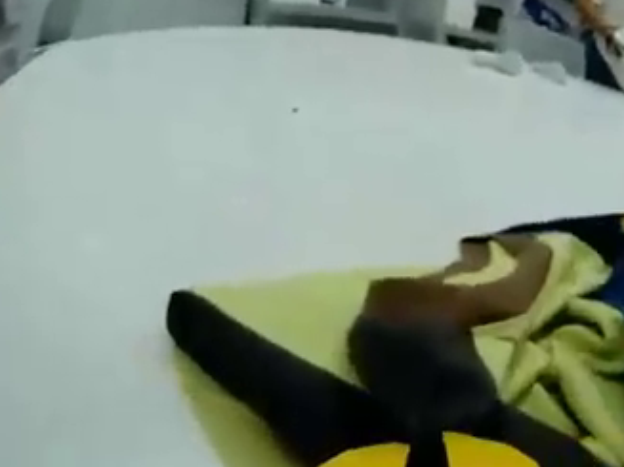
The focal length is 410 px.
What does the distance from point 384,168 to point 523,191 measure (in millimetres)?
133

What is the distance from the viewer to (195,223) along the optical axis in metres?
0.253

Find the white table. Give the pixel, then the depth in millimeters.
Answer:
(186, 159), 322 millimeters

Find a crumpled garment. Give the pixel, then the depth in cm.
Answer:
[567,349], 15.5 cm

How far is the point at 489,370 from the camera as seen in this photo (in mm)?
136

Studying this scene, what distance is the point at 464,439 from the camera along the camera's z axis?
95 millimetres

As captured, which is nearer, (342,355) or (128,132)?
(342,355)

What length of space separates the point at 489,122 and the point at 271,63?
0.337 metres

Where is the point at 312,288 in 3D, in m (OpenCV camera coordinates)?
(0.000, 0.024, 0.177)

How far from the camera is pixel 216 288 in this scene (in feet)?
0.568

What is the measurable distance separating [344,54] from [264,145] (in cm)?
44.6

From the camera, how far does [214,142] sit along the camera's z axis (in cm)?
34.9

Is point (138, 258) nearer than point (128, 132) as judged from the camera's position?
Yes

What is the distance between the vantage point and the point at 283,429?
0.130 meters

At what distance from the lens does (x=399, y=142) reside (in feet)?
1.265

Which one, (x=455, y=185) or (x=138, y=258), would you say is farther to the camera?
(x=455, y=185)

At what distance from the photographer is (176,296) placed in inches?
6.61

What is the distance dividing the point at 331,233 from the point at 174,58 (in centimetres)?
50.5

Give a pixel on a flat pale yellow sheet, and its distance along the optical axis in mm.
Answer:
(239, 426), 147 mm

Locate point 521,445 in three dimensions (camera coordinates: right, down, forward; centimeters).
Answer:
(7.1, 7.7, 11.7)
